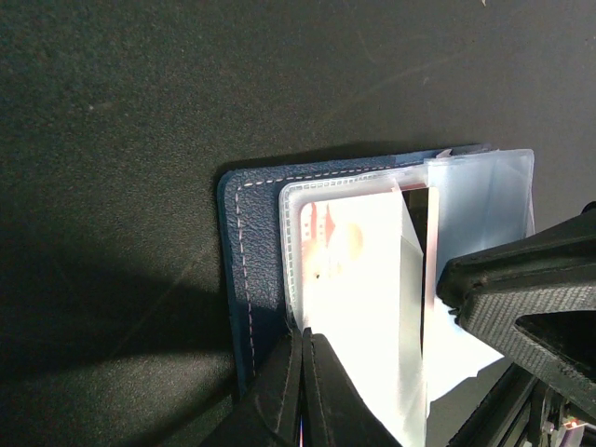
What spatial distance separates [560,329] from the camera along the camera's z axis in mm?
125

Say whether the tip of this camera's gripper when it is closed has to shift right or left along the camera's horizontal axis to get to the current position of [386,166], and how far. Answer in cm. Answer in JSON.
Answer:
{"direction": "right", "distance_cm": 2.8}

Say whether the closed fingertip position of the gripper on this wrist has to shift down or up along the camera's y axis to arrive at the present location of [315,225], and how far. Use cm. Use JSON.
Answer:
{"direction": "up", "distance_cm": 3.3}

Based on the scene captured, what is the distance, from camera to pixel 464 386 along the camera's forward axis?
203 mm

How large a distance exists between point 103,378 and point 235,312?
2.9 centimetres

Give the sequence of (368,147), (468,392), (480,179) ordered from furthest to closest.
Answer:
(468,392)
(480,179)
(368,147)

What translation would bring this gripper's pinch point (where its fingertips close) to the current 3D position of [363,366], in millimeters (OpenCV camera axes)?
(20, 11, 19)

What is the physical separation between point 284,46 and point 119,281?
6.6 cm

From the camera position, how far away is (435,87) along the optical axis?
0.467ft

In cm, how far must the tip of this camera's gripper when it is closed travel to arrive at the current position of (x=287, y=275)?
2.2

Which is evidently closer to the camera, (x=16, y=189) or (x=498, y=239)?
(x=16, y=189)

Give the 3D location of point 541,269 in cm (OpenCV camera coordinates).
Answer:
(7.6, 1.4, 11.4)

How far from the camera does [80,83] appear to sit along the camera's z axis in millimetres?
60

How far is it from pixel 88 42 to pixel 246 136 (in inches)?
1.36

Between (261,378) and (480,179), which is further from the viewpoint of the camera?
(480,179)

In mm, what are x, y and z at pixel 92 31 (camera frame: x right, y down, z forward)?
(-35, -33, 60)

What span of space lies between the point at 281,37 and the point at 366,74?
3.5 cm

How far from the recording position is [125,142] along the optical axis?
66 mm

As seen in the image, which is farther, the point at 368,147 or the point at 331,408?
the point at 368,147

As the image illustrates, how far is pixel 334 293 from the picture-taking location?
10.2 cm

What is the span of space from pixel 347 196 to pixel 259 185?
0.027 meters

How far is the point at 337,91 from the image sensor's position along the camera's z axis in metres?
0.104

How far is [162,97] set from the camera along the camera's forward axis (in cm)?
7.0

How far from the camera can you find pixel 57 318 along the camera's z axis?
0.061 m

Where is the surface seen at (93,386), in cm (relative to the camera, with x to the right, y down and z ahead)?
(-3.8, 2.9, 6.6)

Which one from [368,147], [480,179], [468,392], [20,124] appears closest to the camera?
[20,124]

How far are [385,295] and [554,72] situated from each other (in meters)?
0.253
